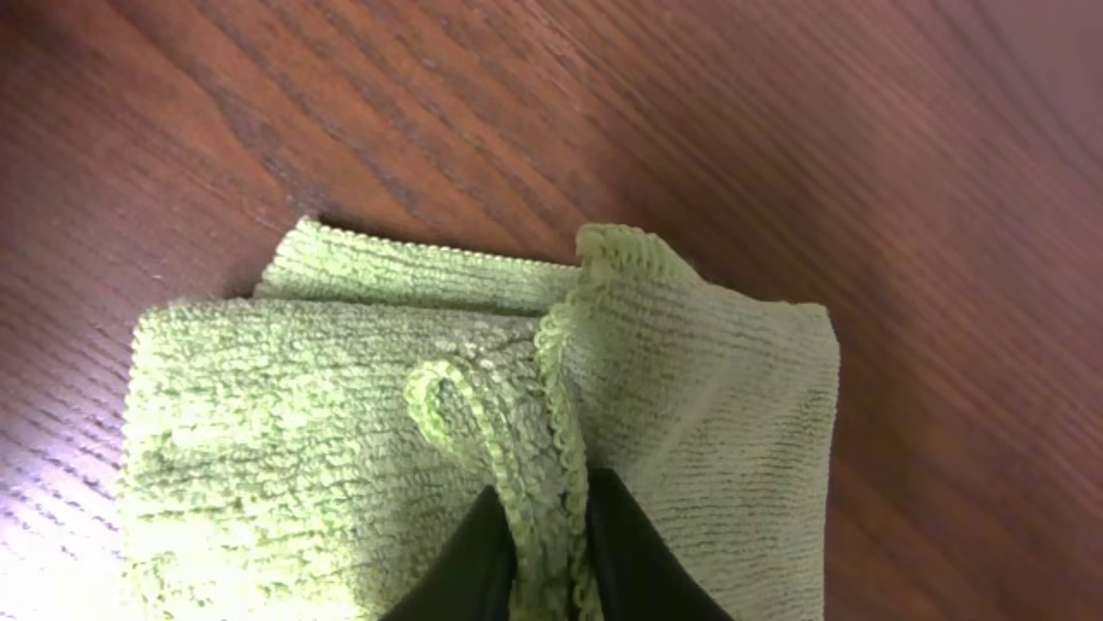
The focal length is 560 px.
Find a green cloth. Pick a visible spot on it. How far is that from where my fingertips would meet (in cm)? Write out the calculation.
Where the fingertips would meet: pixel (545, 513), depth ≈ 9.5 cm
Green cloth: pixel (269, 533), depth ≈ 10.4 cm
Ahead = object depth − fingertip depth = 10.4 − 9.5 = 0.9 cm
Right of the fingertips ≈ -5.2 cm
Down from the fingertips ≈ 0.8 cm
Distance = √(ahead² + right² + down²) = √(0.9² + (-5.2)² + 0.8²) = 5.3 cm
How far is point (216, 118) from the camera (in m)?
0.14
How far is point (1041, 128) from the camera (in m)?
0.23
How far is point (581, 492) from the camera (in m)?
0.08
